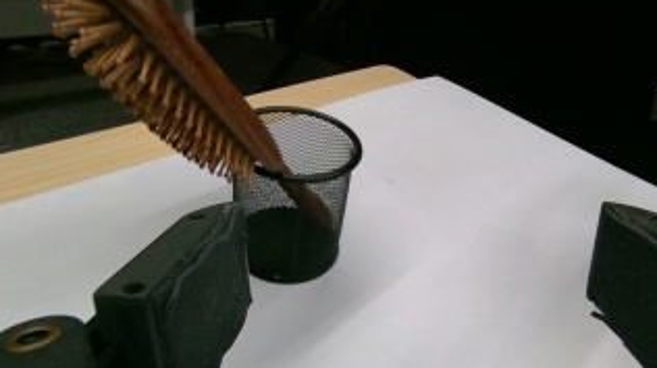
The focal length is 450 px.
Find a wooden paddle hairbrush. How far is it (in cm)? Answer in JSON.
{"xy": [119, 25], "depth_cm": 16.8}
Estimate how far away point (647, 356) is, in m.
0.09
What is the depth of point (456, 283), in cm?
36.8
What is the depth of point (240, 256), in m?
0.10
